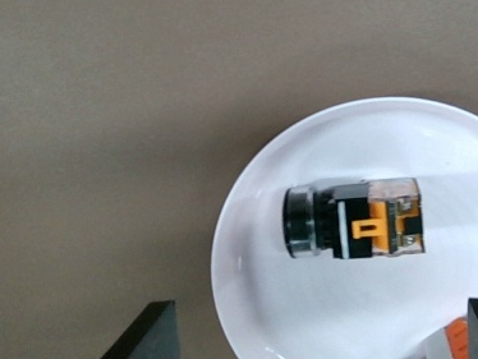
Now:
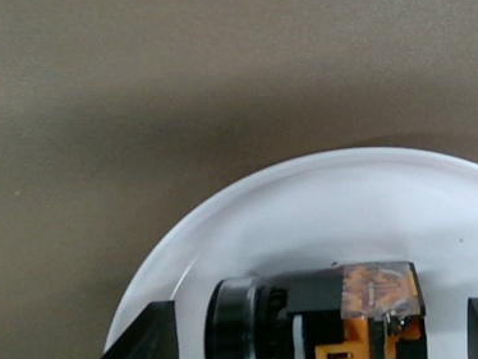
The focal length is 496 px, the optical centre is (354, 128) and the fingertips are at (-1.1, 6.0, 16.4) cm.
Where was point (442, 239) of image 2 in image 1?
[434, 161]
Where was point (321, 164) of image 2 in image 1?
[352, 109]
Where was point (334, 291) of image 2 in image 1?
[363, 190]
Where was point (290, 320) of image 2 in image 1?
[336, 204]
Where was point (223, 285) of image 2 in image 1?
[290, 191]
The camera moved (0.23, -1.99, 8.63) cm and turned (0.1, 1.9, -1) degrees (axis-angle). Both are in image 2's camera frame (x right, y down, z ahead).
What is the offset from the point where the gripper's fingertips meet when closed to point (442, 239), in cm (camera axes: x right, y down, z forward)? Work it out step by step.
Match in image 1: (434, 161)
Lens distortion: small
With the camera's turn undone = (434, 161) rotated by (-0.1, -1.9, 1) degrees = (417, 163)
Shift in y = 163 - 239 = -76 px
Pixels from centre = 163 - 128 = 35 px
Depth = (focal length × move down - pixels from centre × move ahead) / shift = (496 × (-1.99) - 35 × 8.63) / (-76) = (-987.04 - 302.05) / (-76) = -1289.09 / (-76) = 17.0 cm
Right of the camera = (x - centre x) × depth / focal length = (442 - 354) × 17.0 / 496 = 3.0 cm
Down from the camera = (y - centre y) × depth / focal length = (239 - 128) × 17.0 / 496 = 3.8 cm
Offset = (right, down, depth) - fingertips = (3.0, 3.8, 17.0) - (-1.1, 6.0, 16.4) = (4.1, -2.2, 0.6) cm
Would closing now pinch that exact spot? no
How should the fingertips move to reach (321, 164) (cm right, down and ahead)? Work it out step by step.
Match in image 1: (352, 109)
Lens distortion: small
With the camera's turn undone = (352, 109) rotated by (-0.1, -1.9, 1) degrees = (336, 110)
Shift in y = 110 - 164 = -54 px
Pixels from centre = 110 - 128 = -18 px
Depth = (focal length × move down - pixels from centre × move ahead) / shift = (496 × (-1.99) - (-18) × 8.63) / (-54) = (-987.04 - (-155.34)) / (-54) = -831.7 / (-54) = 15.4 cm
Right of the camera = (x - centre x) × depth / focal length = (321 - 354) × 15.4 / 496 = -1.0 cm
Down from the camera = (y - centre y) × depth / focal length = (164 - 128) × 15.4 / 496 = 1.1 cm
Offset = (right, down, depth) - fingertips = (-1.0, 1.1, 15.4) - (-1.1, 6.0, 16.4) = (0.1, -4.9, -1.0) cm
Would closing now pinch that exact spot? no
